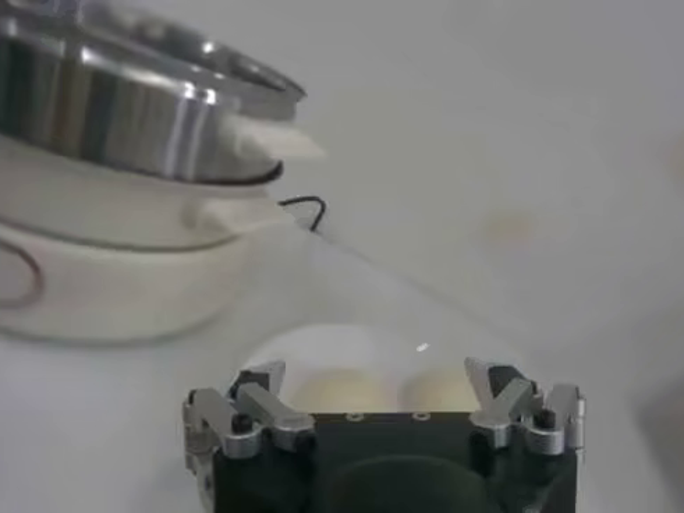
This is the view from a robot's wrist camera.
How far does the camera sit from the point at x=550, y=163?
about 57.7 cm

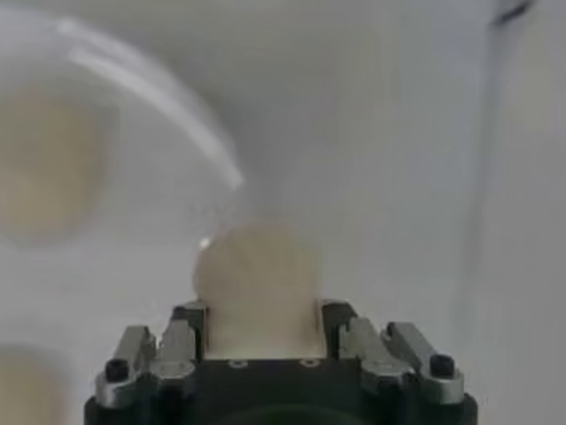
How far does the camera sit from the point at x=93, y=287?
about 30.8 cm

